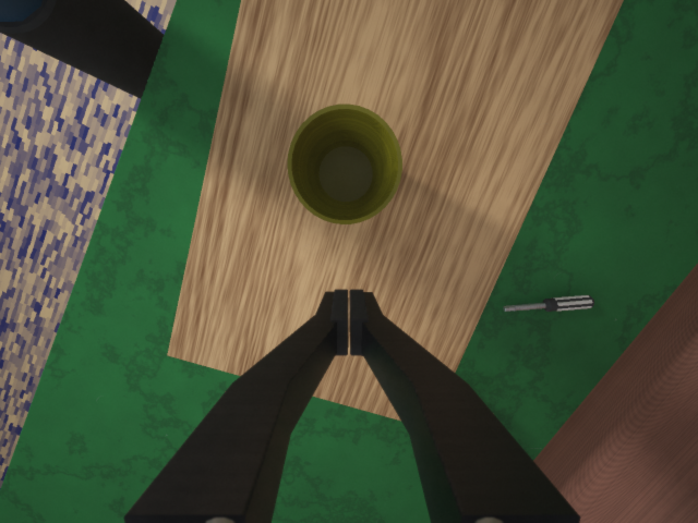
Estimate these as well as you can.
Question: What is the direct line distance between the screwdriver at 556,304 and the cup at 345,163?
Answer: The direct distance between the screwdriver at 556,304 and the cup at 345,163 works out to 25.4 cm.

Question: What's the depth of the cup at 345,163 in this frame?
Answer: The camera sees the cup at 345,163 at a depth of 27.1 cm.

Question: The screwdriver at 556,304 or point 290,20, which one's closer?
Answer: Depth-wise, of point 290,20 and the screwdriver at 556,304, the nearer is point 290,20.

